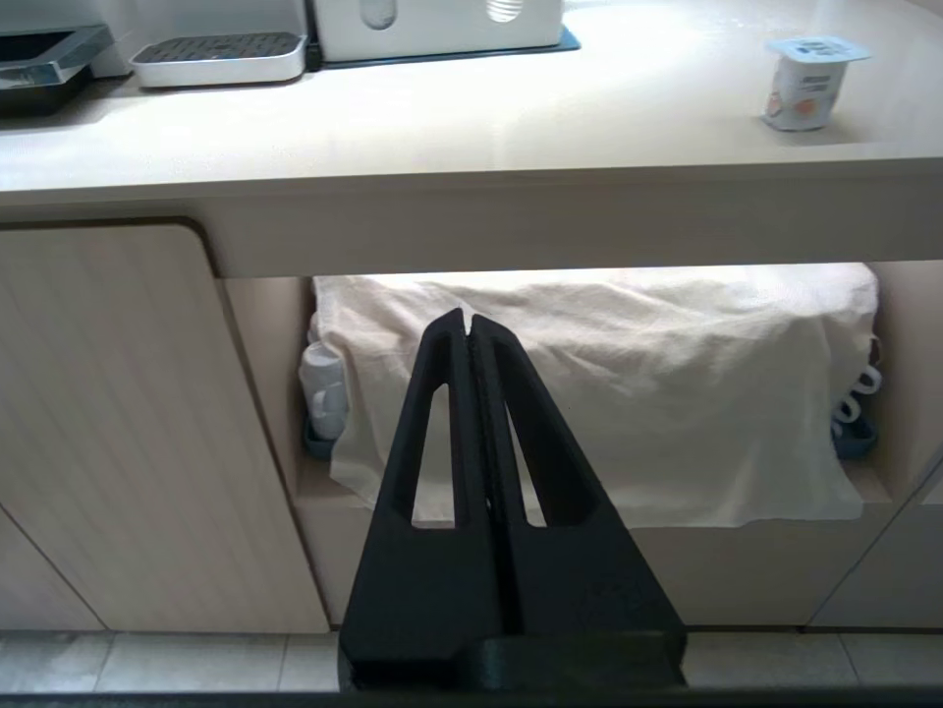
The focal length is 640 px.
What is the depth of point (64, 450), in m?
0.790
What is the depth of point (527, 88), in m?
0.657
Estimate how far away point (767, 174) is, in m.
0.520
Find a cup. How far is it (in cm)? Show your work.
Position in the image: (805, 83)
Endpoints: (812, 129), (820, 36)
Span in the image = √((820 - 812)² + (129 - 36)²) = 93 px
Physical span ≈ 7.5 cm
Distance from the camera = focal length · physical span / span in the image = 640 · 7.5 / 93 = 51.6 cm
